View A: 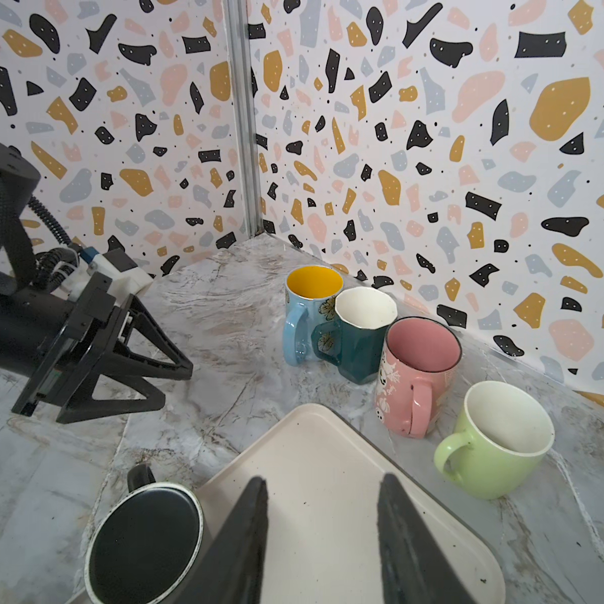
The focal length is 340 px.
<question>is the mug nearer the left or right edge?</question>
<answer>Right.</answer>
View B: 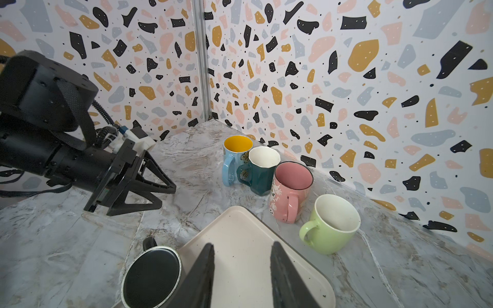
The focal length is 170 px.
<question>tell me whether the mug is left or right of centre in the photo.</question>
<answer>Right.</answer>
